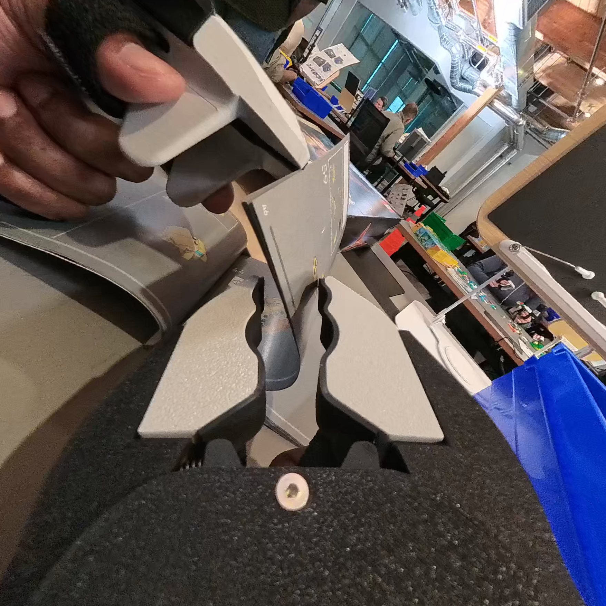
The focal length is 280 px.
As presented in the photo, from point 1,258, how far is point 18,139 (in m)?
0.067

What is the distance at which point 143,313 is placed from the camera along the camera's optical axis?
171 mm

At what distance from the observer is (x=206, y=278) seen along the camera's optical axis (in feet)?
0.614

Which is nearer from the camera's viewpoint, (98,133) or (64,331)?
(98,133)

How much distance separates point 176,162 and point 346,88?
5276mm

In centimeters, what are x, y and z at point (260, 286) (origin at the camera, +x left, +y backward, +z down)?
(1.9, -11.9, -0.7)

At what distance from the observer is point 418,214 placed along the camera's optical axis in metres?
3.067

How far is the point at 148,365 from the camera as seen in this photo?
0.253ft

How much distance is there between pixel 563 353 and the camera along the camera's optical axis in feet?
0.899

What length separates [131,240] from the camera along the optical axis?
6.15 inches

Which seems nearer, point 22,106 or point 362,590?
point 362,590

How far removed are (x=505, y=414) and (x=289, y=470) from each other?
0.900 feet

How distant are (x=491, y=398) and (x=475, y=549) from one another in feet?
1.011

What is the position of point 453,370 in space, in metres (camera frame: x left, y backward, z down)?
(-0.210, -0.402, 0.093)

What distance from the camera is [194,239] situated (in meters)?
0.188

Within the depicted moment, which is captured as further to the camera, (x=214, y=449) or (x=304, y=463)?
(x=304, y=463)

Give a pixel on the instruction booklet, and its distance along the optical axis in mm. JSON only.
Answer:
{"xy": [111, 232], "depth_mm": 154}

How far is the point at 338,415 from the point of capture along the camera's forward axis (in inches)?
2.80
